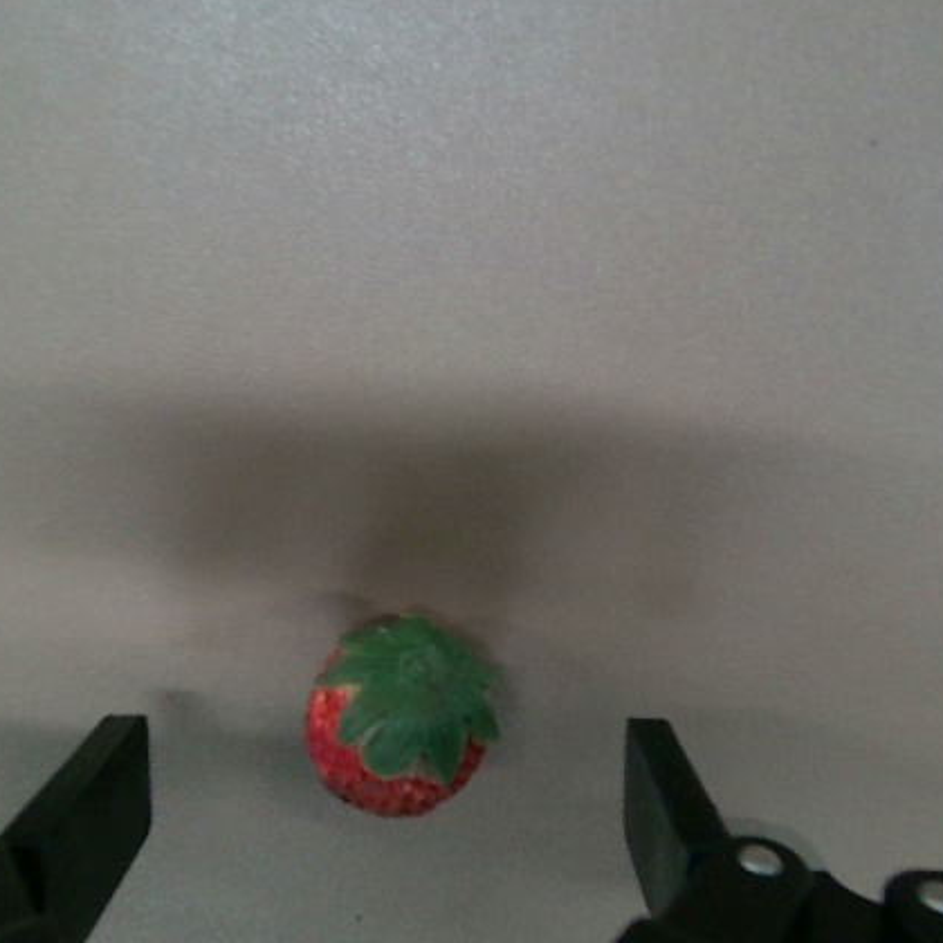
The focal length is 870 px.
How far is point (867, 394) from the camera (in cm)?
15.2
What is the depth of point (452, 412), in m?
0.150
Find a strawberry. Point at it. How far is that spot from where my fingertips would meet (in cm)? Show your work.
Where the fingertips would meet: at (388, 742), depth ≈ 16.4 cm
Strawberry: at (403, 728), depth ≈ 13.9 cm
Ahead = object depth − fingertip depth = 13.9 − 16.4 = -2.5 cm
Right of the fingertips ≈ 0.4 cm
Down from the fingertips ≈ -1.2 cm
Total distance = √(ahead² + right² + down²) = √((-2.5)² + 0.4² + (-1.2)²) = 2.8 cm
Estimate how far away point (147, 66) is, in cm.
13.8
